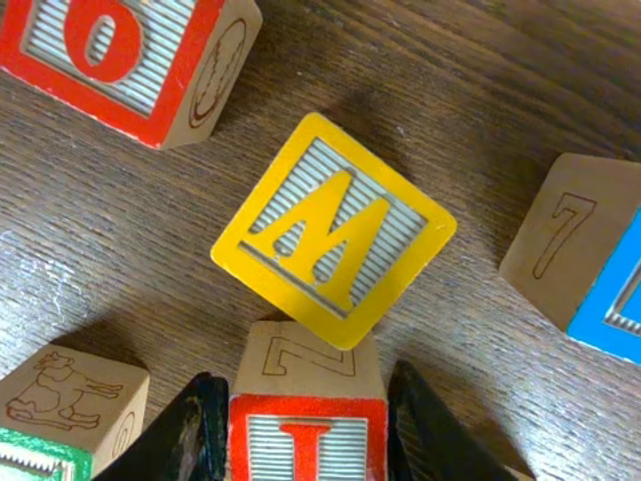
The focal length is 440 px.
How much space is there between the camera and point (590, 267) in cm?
7.4

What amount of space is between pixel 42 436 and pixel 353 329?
6.8 centimetres

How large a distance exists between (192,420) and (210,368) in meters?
0.043

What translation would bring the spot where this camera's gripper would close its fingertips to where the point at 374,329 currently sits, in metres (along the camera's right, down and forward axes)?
(0.021, -0.012, 0.013)

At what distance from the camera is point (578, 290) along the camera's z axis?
74 mm

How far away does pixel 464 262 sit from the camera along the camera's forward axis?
10.3cm

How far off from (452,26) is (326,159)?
46 mm

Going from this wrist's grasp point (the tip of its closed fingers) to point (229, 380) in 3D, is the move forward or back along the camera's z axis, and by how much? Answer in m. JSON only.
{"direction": "forward", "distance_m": 0.018}

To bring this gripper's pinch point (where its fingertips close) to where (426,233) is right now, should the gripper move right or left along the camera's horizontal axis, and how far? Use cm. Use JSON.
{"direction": "right", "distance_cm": 2.4}

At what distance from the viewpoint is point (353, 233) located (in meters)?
0.070

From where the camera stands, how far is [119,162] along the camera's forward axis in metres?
0.099

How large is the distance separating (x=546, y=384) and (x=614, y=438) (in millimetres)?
25

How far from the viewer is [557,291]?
3.13 inches

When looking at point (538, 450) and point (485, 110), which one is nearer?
point (485, 110)

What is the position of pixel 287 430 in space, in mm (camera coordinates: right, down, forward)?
(-6, 34, 77)

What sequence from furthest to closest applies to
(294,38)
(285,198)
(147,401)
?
(147,401)
(294,38)
(285,198)

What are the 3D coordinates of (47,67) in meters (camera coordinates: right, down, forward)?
(-0.043, -0.027, 0.065)

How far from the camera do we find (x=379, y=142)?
96mm

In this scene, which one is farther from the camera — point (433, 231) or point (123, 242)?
point (123, 242)

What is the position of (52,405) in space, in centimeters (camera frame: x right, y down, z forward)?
(-6.0, 3.7, 9.2)

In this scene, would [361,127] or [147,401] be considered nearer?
[361,127]

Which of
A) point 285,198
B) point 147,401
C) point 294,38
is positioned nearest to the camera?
point 285,198

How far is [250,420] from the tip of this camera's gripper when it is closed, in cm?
1.9

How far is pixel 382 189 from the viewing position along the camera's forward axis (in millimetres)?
69

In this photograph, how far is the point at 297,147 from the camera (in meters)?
0.067

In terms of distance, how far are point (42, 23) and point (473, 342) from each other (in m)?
0.109
